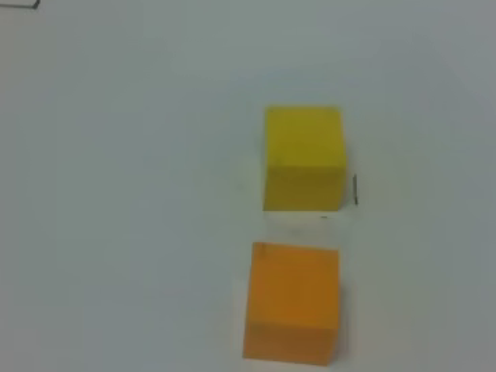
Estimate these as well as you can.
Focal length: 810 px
Quick one: depth of the orange cube, in millimeters? -> 356 millimeters
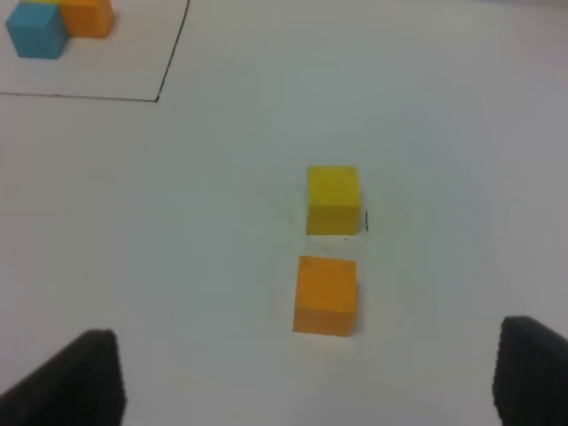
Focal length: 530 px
Quick one: depth of the yellow cube @ (x=333, y=200), in millimeters? -> 403 millimeters
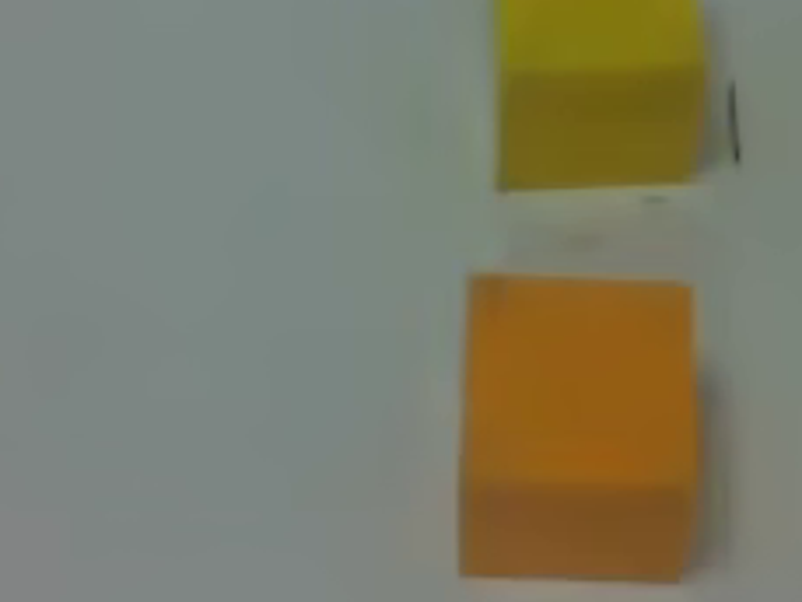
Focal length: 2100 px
Quick one: depth of the yellow cube @ (x=593, y=47), in millimeters? -> 403 millimeters
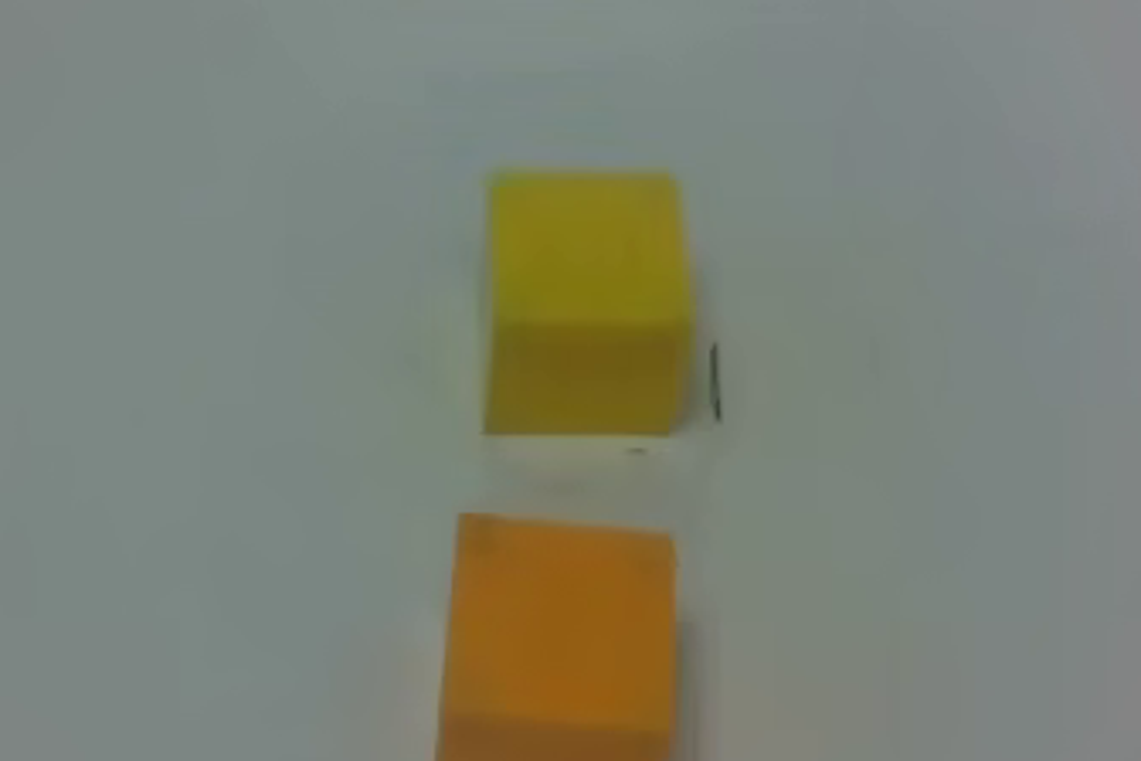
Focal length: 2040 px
Quick one: depth of the loose yellow cube @ (x=585, y=304), in millimeters? -> 403 millimeters
